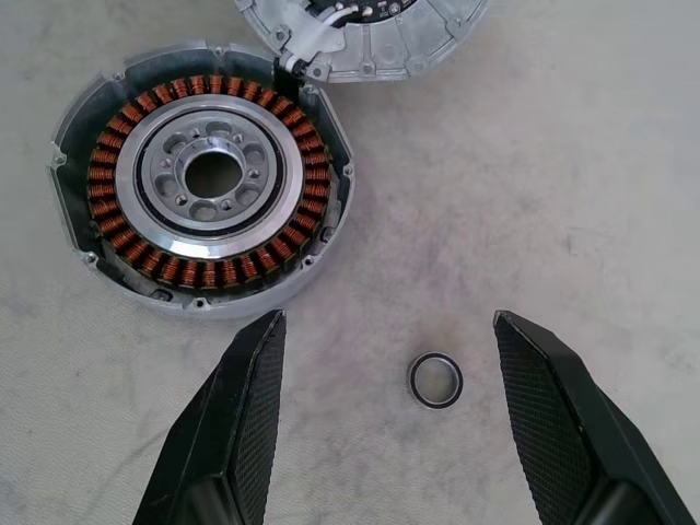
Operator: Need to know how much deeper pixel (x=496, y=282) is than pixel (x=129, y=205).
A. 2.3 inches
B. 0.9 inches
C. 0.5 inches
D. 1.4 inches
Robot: D
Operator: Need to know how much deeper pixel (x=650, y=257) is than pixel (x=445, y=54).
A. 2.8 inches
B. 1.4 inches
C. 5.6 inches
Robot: B
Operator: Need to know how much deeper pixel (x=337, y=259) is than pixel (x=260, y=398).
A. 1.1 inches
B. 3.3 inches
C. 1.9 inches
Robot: B
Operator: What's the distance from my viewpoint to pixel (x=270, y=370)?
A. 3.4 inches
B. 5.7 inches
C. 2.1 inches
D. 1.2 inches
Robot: A
